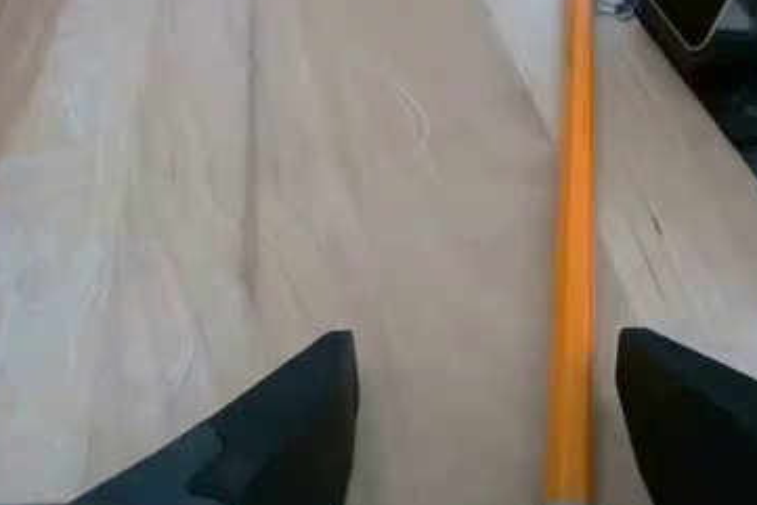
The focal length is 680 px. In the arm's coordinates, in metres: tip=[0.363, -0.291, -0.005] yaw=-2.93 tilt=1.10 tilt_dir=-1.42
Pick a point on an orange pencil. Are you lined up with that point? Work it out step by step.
Orange pencil: at (573, 227)
Spot straight below the gripper: (478, 359)
Error right in the picture ≈ 0.018 m
Error up in the picture ≈ 0.027 m
Picture right, in the arm's axes = (cos(yaw), sin(yaw)) = (cos(-2.93), sin(-2.93)) = (-0.978, -0.210)
Picture up, in the arm's axes = (-sin(yaw), cos(yaw)) = (0.210, -0.978)
Move = error right × picture right + error up × picture up = 0.018 × (-0.978, -0.210) + 0.027 × (0.210, -0.978) = (-0.012, -0.030) m
Goal = tip + move = (0.363, -0.291) + (-0.012, -0.030) = (0.351, -0.321) m
Distance to move = √((-0.012)² + (-0.030)²) = 0.032 m
Lined up (within 0.02 m)? 0.032 ≥ 0.02, so no
